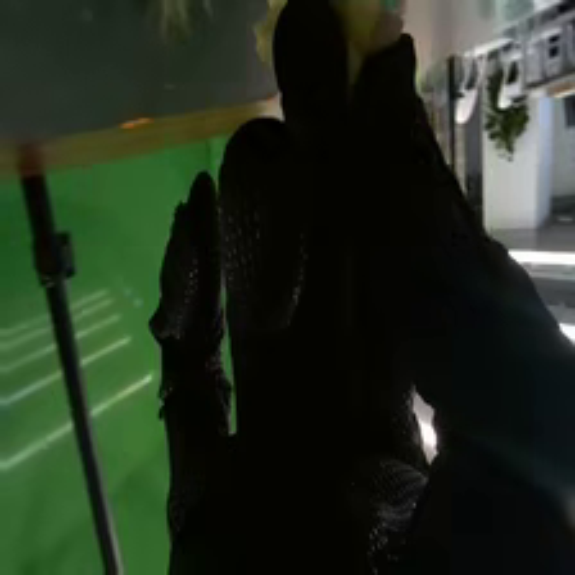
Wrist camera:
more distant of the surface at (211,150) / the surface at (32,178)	the surface at (211,150)
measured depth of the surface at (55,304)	34cm
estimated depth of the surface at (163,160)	119cm
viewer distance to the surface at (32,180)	31cm
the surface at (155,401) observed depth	120cm
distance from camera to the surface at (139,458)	117cm
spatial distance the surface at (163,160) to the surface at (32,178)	94cm
